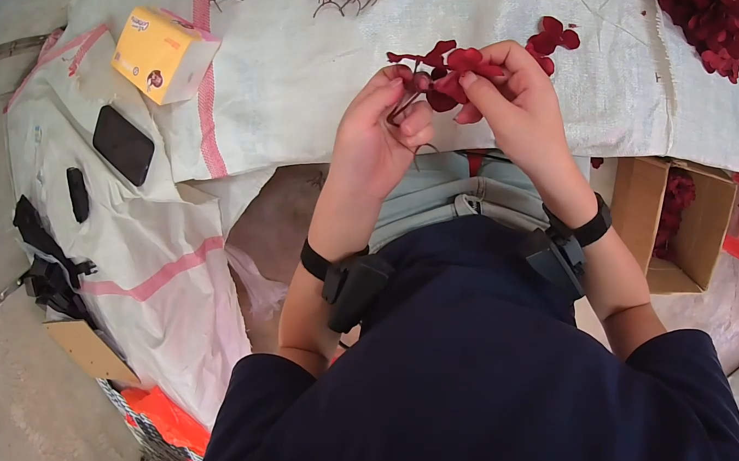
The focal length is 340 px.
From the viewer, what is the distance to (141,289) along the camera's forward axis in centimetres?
55.7

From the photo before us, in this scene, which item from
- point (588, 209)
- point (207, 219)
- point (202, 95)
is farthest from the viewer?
point (207, 219)

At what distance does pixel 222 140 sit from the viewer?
15.58 inches

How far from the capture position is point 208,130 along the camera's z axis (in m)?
0.394

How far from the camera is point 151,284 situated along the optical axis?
58.4cm

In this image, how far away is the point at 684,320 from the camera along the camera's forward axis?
87.5cm

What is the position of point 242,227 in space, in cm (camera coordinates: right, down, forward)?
(-46.8, -2.3, 116.8)

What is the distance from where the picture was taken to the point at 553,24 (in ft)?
0.901

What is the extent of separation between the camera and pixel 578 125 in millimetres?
305

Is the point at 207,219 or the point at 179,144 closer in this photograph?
the point at 179,144

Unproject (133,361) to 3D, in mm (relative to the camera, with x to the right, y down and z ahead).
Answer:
(-641, 305, 670)

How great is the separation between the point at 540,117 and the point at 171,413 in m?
0.955

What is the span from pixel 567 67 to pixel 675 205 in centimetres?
89.3

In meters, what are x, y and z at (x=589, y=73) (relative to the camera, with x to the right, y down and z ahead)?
(0.235, -0.190, 0.288)

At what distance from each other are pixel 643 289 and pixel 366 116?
0.300 meters

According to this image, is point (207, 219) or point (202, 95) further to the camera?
point (207, 219)

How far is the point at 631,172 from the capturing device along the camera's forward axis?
0.701 m

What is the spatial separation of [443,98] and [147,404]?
948 millimetres

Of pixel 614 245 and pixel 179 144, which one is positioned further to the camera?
pixel 179 144

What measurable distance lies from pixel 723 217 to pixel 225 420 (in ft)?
3.920

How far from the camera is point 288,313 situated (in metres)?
0.316

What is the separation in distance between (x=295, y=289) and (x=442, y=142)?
0.213 meters

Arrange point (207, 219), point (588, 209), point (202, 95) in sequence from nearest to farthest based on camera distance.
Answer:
point (588, 209), point (202, 95), point (207, 219)
